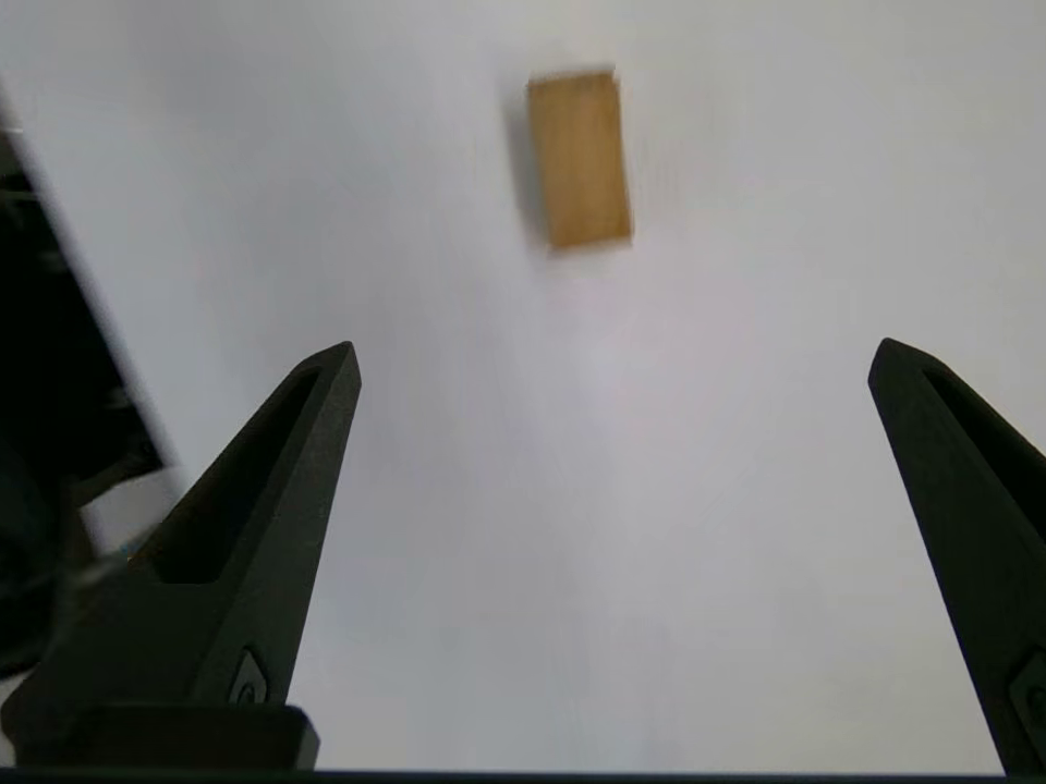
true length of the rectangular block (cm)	6.3
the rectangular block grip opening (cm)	3.4
